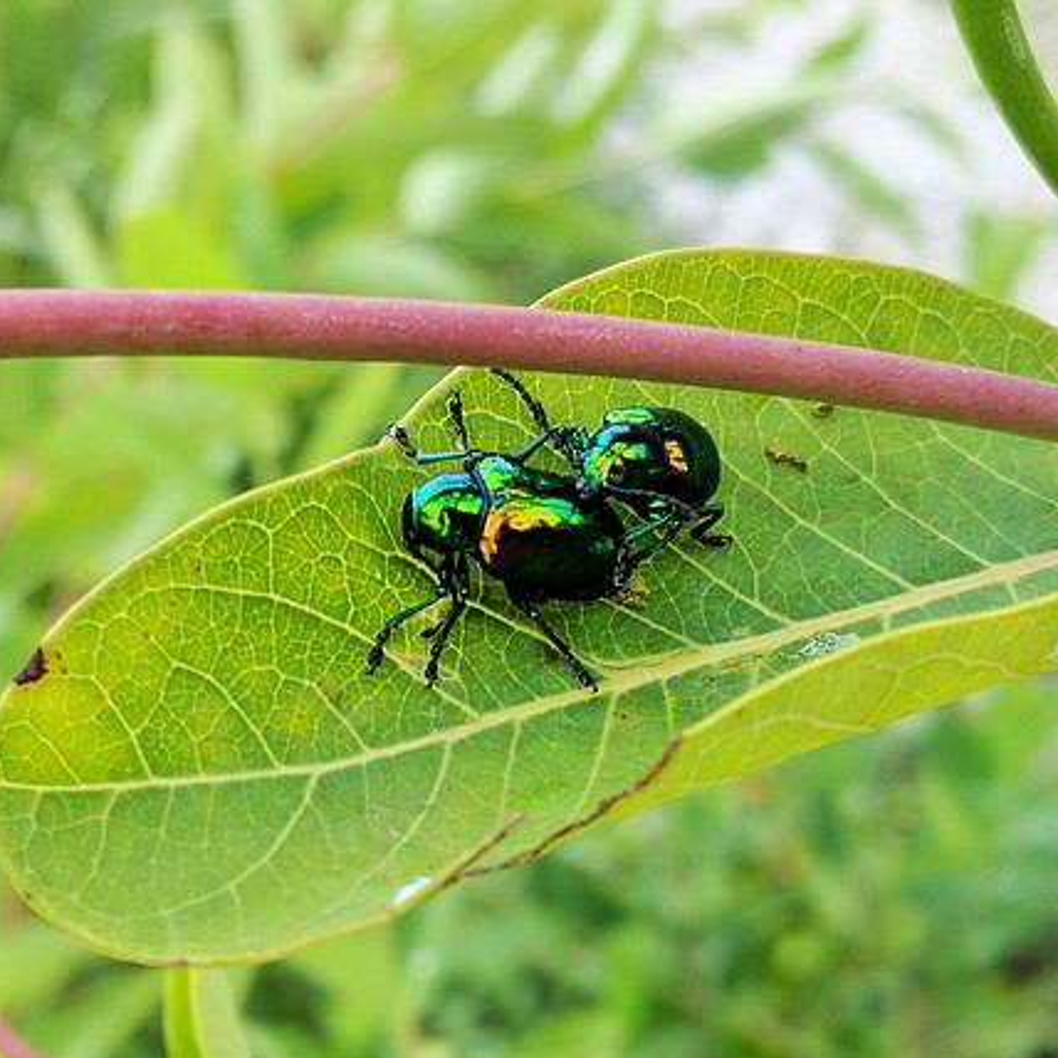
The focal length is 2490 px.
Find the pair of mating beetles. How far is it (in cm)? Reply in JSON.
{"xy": [554, 515], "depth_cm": 11.1}
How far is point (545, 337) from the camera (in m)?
0.083
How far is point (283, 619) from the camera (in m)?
0.091
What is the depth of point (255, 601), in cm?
9.1
